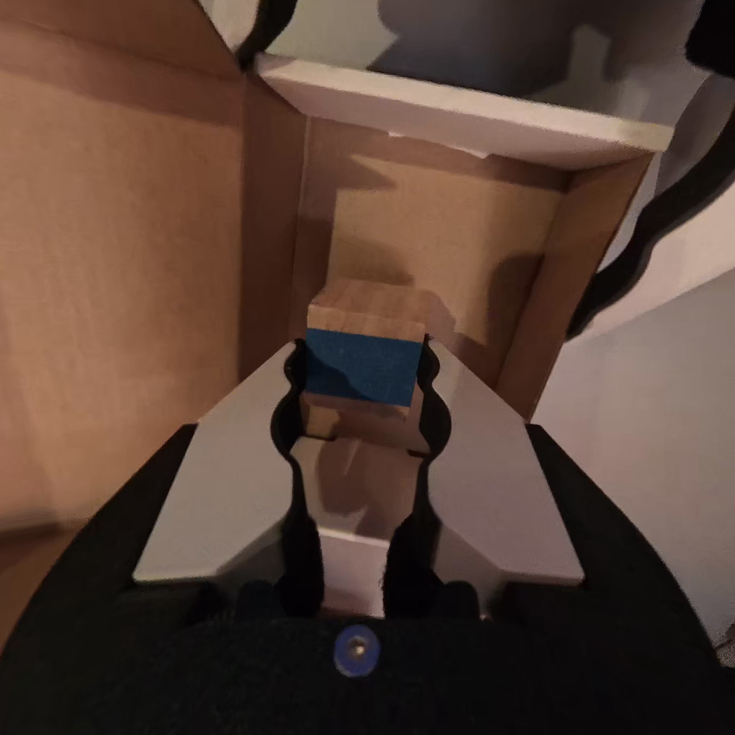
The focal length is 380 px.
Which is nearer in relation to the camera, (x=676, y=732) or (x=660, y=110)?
(x=676, y=732)

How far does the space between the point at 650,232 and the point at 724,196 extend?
0.044ft

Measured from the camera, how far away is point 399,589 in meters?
0.23

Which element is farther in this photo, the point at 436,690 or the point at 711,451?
the point at 711,451

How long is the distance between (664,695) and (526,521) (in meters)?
0.03

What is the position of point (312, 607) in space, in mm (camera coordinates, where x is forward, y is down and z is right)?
(241, 156, -35)

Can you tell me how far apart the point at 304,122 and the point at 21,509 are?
165mm

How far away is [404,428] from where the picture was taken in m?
0.19

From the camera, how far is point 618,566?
6.3 centimetres

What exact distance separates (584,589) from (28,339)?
0.459 feet

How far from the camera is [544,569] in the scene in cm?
6.2

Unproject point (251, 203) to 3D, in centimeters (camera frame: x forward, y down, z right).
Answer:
(11.5, -4.8, -3.4)

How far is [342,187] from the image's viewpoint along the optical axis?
155 millimetres

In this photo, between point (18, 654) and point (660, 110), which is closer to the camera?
point (18, 654)

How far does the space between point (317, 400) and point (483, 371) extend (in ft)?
0.27

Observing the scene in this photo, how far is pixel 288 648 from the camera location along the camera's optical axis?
0.05m

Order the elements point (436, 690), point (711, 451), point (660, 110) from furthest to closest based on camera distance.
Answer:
point (711, 451) > point (660, 110) > point (436, 690)

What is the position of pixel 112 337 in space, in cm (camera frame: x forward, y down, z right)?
(11.1, -0.8, -7.4)

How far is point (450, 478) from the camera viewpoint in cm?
7.9

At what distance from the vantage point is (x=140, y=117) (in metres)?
0.09

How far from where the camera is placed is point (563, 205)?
148mm

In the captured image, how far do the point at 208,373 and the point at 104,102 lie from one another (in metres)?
0.07

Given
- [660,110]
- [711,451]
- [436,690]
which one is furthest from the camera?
[711,451]
